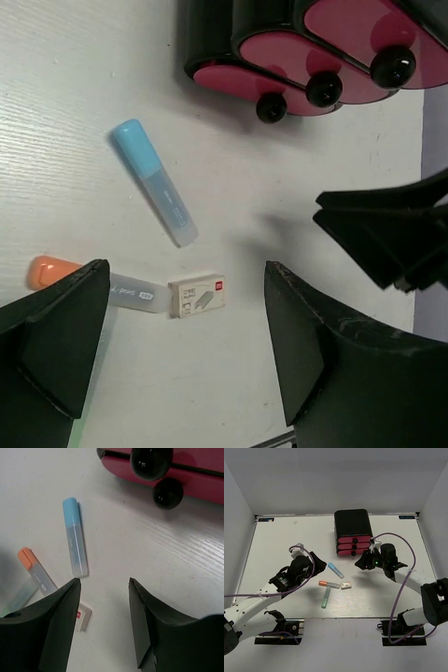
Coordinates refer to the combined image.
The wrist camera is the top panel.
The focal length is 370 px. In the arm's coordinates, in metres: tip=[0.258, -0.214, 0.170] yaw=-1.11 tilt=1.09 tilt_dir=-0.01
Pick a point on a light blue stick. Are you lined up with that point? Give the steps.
Light blue stick: at (154, 196)
Spot straight below the gripper: (53, 254)
Gap right in the picture ~ 0.078 m
Gap up in the picture ~ 0.047 m
Picture right, in the arm's axes = (cos(yaw), sin(yaw)) = (cos(-1.11), sin(-1.11)) = (0.445, -0.896)
Picture up, in the arm's axes = (-sin(yaw), cos(yaw)) = (0.896, 0.445)
Move = gap right * picture right + gap up * picture up = 0.078 * (0.445, -0.896) + 0.047 * (0.896, 0.445) = (0.077, -0.049) m
Goal = tip + move = (0.258, -0.214) + (0.077, -0.049) = (0.335, -0.263) m
Length of the move = sqrt(0.077**2 + (-0.049)**2) = 0.091 m
Lined up (within 0.02 m)? 0.091 >= 0.02, so no
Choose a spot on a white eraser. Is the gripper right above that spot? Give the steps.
White eraser: at (198, 295)
Spot straight below the gripper: (53, 254)
Gap right in the picture ~ 0.123 m
Gap up in the picture ~ -0.040 m
Picture right, in the arm's axes = (cos(yaw), sin(yaw)) = (cos(-1.11), sin(-1.11)) = (0.445, -0.896)
Picture up, in the arm's axes = (-sin(yaw), cos(yaw)) = (0.896, 0.445)
Move = gap right * picture right + gap up * picture up = 0.123 * (0.445, -0.896) + (-0.040) * (0.896, 0.445) = (0.019, -0.128) m
Goal = tip + move = (0.258, -0.214) + (0.019, -0.128) = (0.277, -0.342) m
Length of the move = sqrt(0.019**2 + (-0.128)**2) = 0.129 m
Lined up (within 0.02 m)? 0.129 >= 0.02, so no
